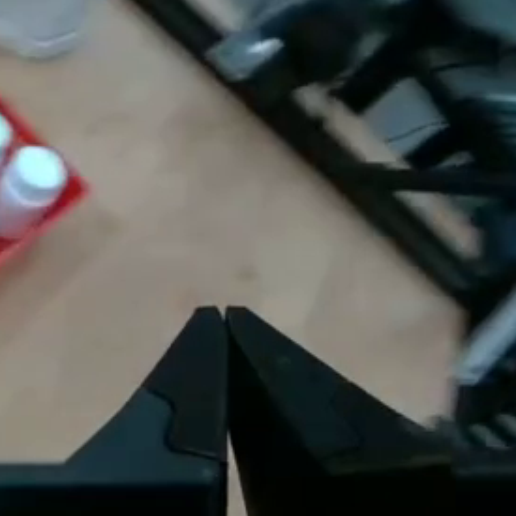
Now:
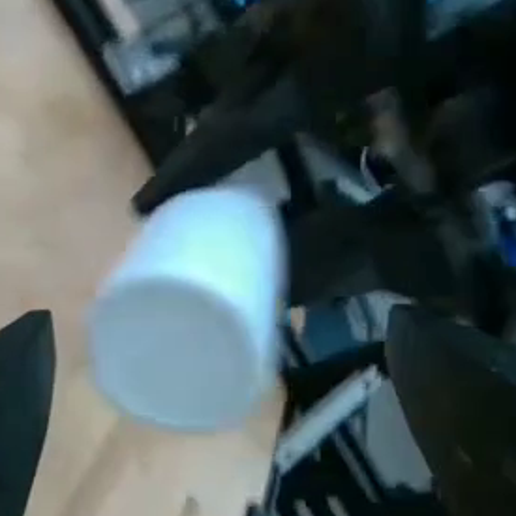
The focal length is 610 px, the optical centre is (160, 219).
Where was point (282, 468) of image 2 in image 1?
[469, 382]
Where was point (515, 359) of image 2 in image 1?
on the gripper
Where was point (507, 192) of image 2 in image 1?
moved
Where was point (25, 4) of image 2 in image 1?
[136, 39]
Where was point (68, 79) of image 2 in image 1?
[187, 89]
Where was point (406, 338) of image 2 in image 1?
on the gripper
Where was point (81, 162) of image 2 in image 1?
[214, 156]
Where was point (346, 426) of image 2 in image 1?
out of view
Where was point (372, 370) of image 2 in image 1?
out of view
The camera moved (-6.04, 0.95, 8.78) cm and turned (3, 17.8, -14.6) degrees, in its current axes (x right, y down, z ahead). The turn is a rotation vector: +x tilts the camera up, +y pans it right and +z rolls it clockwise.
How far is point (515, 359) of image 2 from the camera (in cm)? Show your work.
Match in image 1: it moves with the camera, so can't triangulate
Estimated depth ≈ 8.1 cm
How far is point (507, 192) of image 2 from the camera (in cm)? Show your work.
Match in image 1: it moved, so can't triangulate
Estimated depth ≈ 17.8 cm
